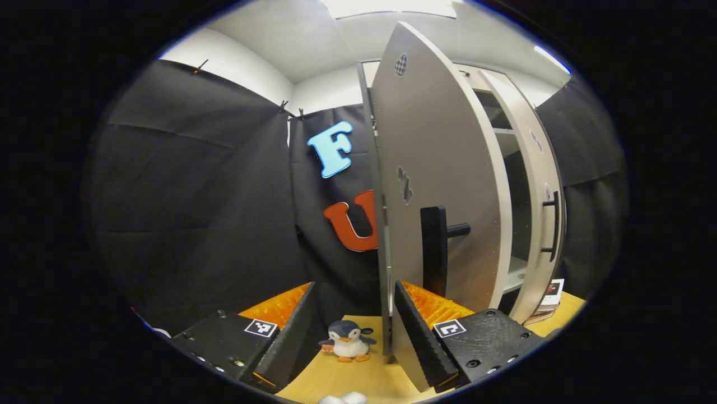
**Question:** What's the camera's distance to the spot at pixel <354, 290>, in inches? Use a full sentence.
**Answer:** Relative to the camera, the spot at pixel <354, 290> sits at a depth of 35.5 inches.

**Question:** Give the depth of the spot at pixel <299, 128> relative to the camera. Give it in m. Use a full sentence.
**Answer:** From the lens, the spot at pixel <299, 128> is about 1.027 meters away.

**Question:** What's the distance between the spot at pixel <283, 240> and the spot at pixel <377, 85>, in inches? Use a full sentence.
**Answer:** The spot at pixel <377, 85> lies at a distance from the spot at pixel <283, 240> of about 32.9 inches.

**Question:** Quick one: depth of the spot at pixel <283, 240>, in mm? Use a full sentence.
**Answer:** Seen from the camera, the spot at pixel <283, 240> lies at a depth of 826 millimeters.

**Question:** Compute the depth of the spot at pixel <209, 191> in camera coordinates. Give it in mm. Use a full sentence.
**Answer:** The z-distance from the camera to the spot at pixel <209, 191> is 498 millimeters.

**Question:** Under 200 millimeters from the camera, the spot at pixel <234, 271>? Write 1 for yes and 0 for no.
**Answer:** 0

